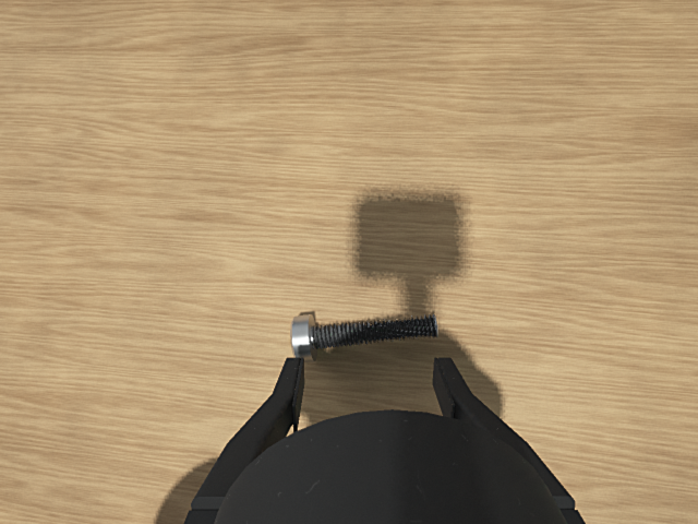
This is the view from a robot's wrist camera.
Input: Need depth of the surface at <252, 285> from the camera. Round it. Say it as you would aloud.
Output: ten inches
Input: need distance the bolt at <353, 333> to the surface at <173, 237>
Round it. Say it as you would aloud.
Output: five inches
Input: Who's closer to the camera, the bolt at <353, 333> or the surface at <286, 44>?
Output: the bolt at <353, 333>
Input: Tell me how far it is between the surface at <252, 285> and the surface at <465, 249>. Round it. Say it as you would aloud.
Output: four inches
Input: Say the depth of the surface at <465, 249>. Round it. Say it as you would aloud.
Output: nine inches
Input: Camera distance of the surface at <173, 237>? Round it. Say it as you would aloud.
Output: ten inches
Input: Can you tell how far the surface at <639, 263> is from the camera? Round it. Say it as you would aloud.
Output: nine inches
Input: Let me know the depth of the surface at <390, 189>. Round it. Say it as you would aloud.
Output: ten inches
